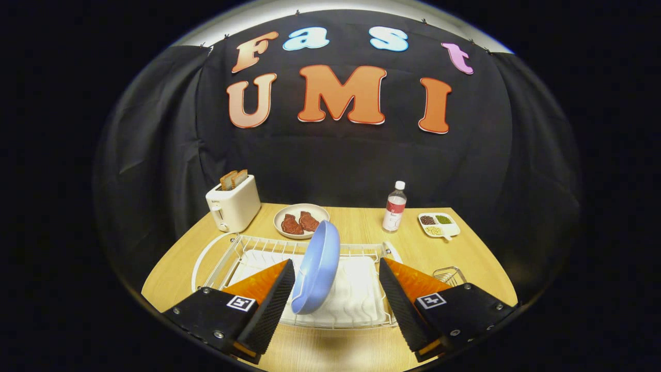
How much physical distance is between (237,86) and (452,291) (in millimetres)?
964

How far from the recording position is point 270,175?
761mm

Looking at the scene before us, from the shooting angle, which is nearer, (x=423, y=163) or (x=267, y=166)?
(x=423, y=163)

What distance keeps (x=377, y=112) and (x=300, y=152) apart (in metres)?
0.37

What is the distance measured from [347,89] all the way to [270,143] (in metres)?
0.42

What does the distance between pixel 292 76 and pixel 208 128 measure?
505 mm

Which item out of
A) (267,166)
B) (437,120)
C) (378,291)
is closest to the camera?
(378,291)

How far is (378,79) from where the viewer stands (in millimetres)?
502

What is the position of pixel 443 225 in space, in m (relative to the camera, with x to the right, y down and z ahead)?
(0.396, 0.138, 0.520)

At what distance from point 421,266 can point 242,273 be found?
0.46 metres

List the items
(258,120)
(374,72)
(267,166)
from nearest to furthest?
(374,72)
(258,120)
(267,166)

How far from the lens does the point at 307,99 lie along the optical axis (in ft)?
1.90

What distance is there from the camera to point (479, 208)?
0.69 m

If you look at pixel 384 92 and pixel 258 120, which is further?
pixel 258 120

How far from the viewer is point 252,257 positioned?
38.6 centimetres

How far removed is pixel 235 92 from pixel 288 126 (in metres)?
0.37

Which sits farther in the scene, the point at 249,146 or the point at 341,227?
the point at 249,146

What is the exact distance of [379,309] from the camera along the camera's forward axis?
0.838 feet

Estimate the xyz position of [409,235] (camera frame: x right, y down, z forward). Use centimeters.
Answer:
(24.6, 16.3, 51.0)

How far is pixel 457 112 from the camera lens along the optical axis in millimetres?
516

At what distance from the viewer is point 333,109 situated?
1.935 ft

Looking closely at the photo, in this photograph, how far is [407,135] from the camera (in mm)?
609

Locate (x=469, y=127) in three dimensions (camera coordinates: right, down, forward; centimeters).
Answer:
(61.9, -34.3, 53.6)
